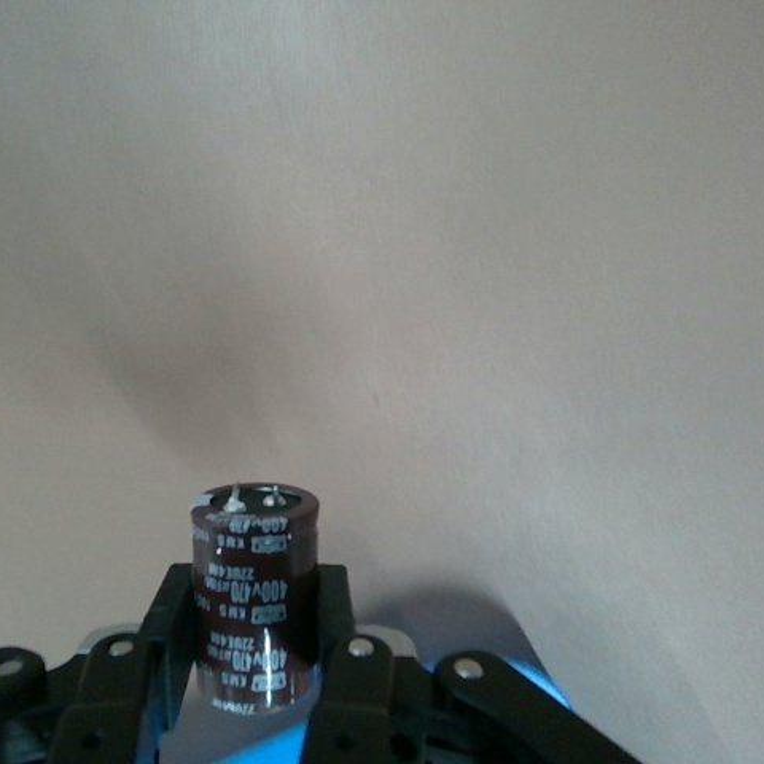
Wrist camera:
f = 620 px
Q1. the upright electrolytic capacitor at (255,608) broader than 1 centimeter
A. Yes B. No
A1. A. Yes

